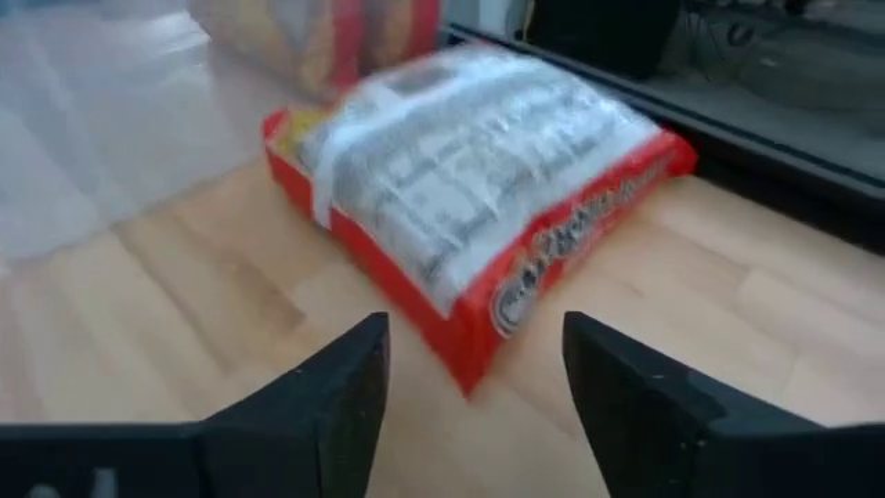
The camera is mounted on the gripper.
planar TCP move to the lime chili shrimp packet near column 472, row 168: left 0.001m; up 0.032m
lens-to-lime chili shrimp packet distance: 0.133m
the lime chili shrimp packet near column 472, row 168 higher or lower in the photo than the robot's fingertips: higher
